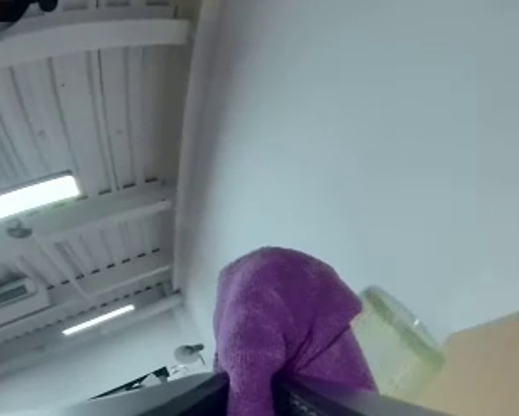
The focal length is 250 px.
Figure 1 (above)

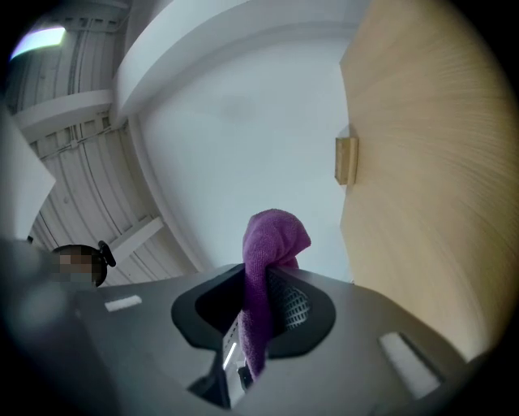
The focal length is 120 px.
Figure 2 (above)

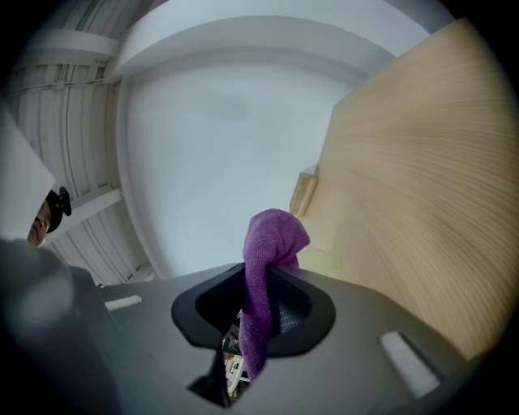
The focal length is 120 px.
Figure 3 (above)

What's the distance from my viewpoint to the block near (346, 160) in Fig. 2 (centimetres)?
49 centimetres.
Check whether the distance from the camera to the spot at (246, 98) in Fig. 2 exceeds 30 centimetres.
Yes.
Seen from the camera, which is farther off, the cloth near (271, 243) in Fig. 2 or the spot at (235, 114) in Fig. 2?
The spot at (235, 114) in Fig. 2.
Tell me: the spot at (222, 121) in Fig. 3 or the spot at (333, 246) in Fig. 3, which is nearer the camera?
The spot at (333, 246) in Fig. 3.
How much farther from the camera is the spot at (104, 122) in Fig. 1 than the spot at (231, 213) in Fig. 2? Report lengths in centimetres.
67 centimetres.
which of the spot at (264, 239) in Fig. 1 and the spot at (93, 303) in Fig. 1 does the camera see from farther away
The spot at (93, 303) in Fig. 1.
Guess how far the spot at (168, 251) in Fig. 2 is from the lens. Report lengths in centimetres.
152 centimetres.
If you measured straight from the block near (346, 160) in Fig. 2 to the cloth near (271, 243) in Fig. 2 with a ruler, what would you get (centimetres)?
61 centimetres.
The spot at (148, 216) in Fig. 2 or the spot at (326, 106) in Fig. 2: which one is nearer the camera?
The spot at (326, 106) in Fig. 2.
